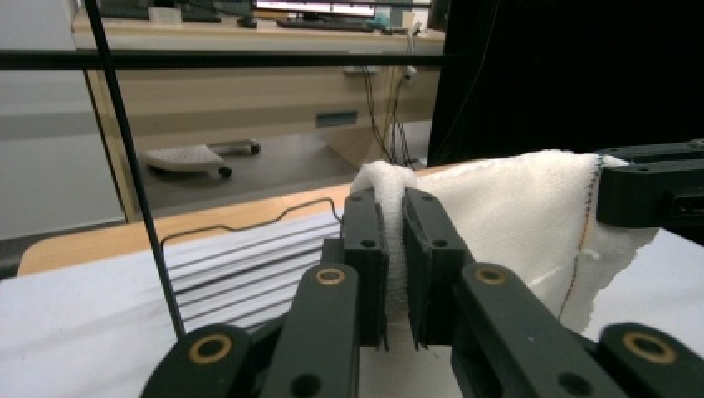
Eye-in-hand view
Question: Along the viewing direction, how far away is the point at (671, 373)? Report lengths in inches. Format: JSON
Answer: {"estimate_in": 1.9}

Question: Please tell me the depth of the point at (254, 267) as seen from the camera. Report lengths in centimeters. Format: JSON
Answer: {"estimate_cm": 39.4}

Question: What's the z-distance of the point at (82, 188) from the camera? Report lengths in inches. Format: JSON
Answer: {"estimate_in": 48.7}

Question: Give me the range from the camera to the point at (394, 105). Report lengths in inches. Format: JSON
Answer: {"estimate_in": 69.9}

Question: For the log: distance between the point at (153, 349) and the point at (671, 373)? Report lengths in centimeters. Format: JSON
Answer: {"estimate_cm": 34.0}

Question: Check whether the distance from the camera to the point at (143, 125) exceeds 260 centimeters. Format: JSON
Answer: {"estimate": false}

